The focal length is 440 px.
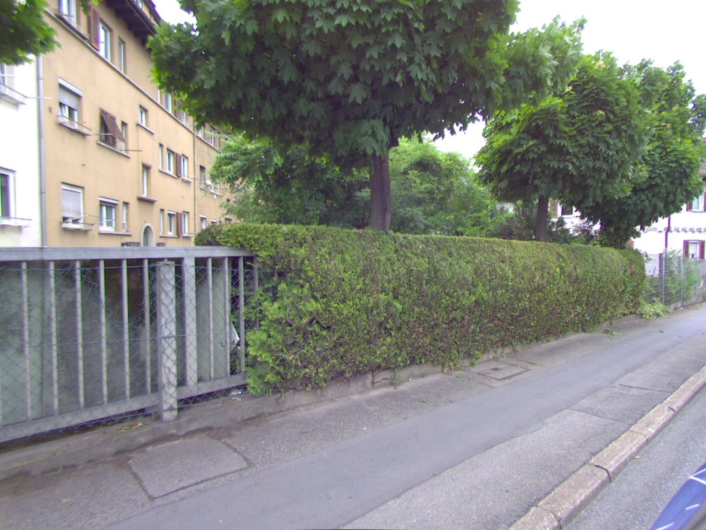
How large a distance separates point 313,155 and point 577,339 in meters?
5.48

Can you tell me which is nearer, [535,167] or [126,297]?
[126,297]

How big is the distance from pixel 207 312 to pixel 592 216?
35.4 feet

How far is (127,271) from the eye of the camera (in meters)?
3.01

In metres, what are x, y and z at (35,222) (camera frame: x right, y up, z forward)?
(-8.44, 1.09, 11.61)

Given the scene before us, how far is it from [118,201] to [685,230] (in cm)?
3046

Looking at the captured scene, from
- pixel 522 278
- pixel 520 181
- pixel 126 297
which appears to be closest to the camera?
pixel 126 297

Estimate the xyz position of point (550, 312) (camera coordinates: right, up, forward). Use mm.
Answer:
(3169, -742, 7040)

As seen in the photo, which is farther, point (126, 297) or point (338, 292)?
point (338, 292)

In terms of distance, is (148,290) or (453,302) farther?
(453,302)

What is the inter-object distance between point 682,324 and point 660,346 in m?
3.42

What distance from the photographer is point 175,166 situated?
22322 mm

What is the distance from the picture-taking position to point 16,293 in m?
2.70

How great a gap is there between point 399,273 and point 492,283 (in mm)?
1791

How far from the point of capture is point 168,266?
306 cm

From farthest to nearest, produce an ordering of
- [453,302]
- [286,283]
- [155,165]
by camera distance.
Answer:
[155,165]
[453,302]
[286,283]

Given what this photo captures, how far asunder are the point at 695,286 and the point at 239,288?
56.3 feet

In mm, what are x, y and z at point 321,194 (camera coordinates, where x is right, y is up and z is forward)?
(-918, 1999, 12846)

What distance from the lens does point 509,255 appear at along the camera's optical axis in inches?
240

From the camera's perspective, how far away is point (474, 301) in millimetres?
5408

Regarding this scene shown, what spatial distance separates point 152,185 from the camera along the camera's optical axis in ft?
63.1

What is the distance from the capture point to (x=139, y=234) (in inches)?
710

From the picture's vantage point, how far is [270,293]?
147 inches
